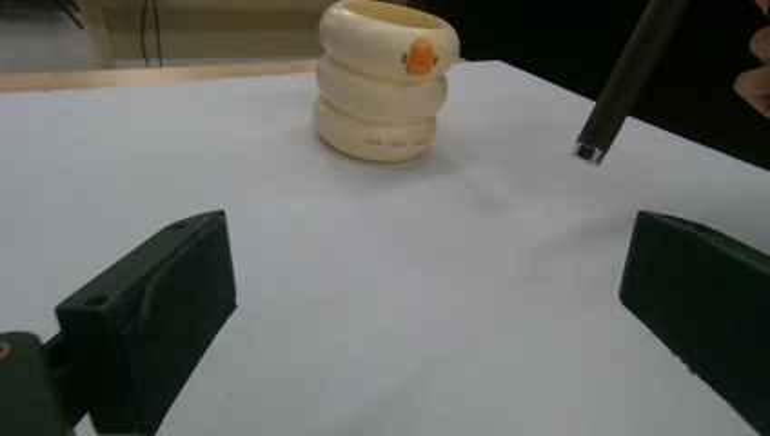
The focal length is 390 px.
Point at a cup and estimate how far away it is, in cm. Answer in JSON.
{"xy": [391, 46], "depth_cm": 25.0}
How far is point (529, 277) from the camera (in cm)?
22.8
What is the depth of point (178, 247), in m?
0.073
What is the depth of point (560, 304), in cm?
21.4
